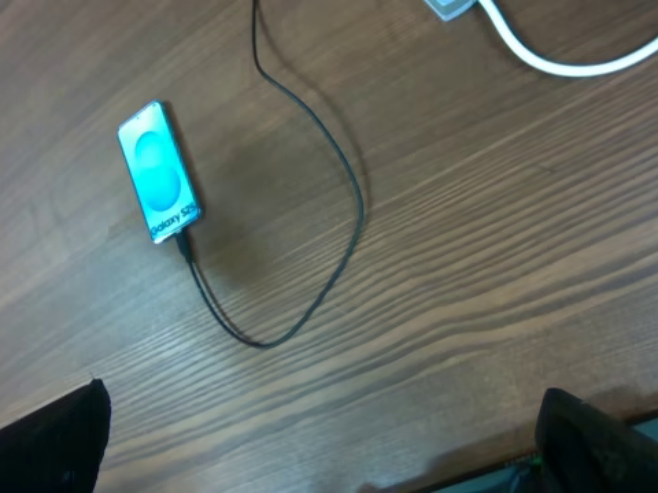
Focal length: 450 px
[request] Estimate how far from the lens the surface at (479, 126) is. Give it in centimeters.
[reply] 37.0 centimeters
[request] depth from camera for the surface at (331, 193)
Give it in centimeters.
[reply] 41.3 centimeters
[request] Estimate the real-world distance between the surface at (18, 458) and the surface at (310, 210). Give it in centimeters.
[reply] 35.9 centimeters
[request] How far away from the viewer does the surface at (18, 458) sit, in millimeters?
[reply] 67 millimeters
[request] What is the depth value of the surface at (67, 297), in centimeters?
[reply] 52.1 centimeters
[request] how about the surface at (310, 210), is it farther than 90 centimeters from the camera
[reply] no
